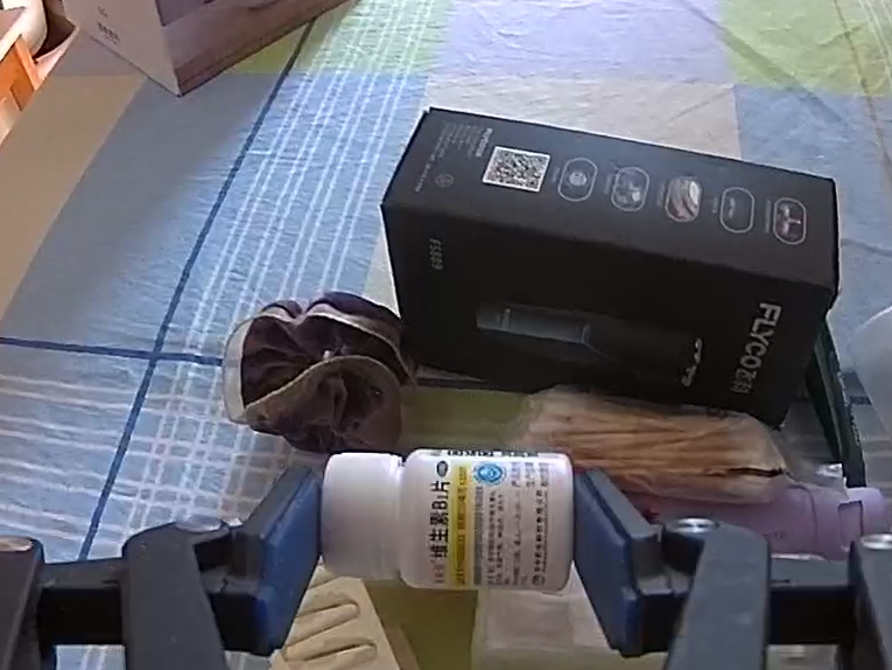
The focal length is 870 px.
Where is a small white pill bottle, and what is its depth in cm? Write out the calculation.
Location: (434, 515)
Edge pixels: (444, 587), (449, 450)
Size in the image = sqrt((449 - 444)^2 + (587 - 450)^2) = 137 px
Physical size ≈ 2.3 cm
Distance from the camera = focal length * physical size / size in the image = 870 * 2.3 / 137 = 14.6 cm
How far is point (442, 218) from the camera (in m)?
0.238
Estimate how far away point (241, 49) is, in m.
0.423
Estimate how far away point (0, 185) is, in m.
0.376
